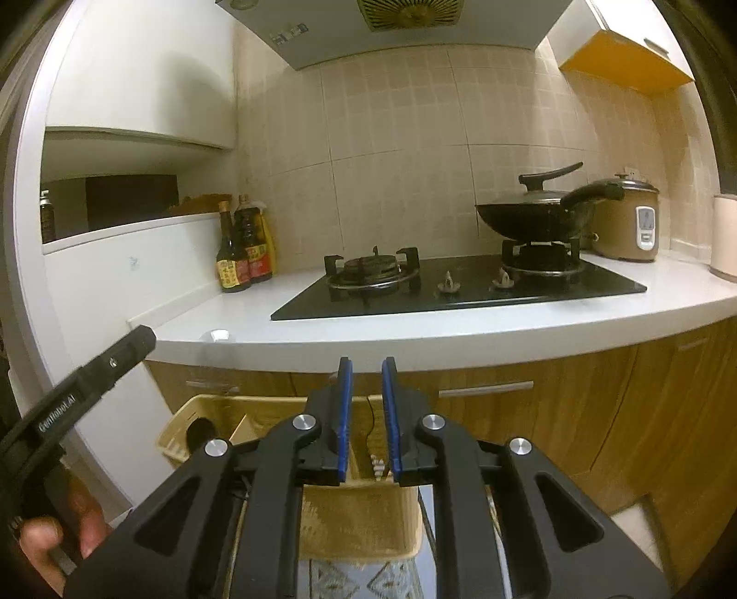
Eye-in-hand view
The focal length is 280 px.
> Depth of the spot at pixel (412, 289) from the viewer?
54.3 cm
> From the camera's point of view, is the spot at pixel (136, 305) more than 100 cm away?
No
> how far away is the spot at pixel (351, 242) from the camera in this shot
93.1 cm
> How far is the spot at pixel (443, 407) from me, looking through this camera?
39.0 cm
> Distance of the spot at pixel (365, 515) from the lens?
13.4 cm
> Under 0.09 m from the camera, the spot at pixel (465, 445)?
Yes
